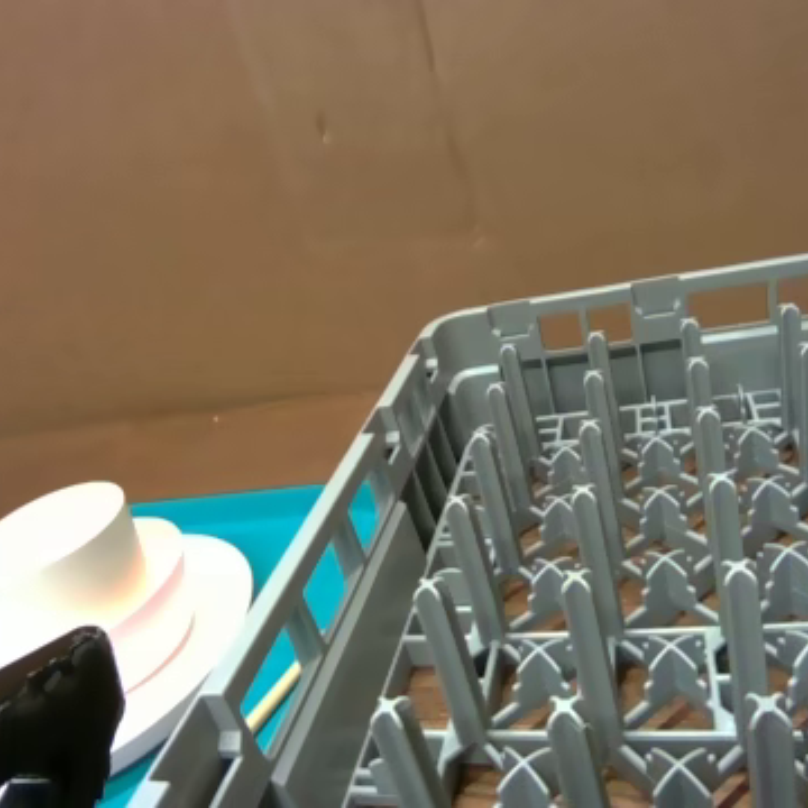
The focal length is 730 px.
The approach-axis offset between the TCP and the dish rack at pixel (681, 492) is 10.1 inches.
The lateral move that lines the hand up with the dish rack at pixel (681, 492) is 4.5 inches to the right.
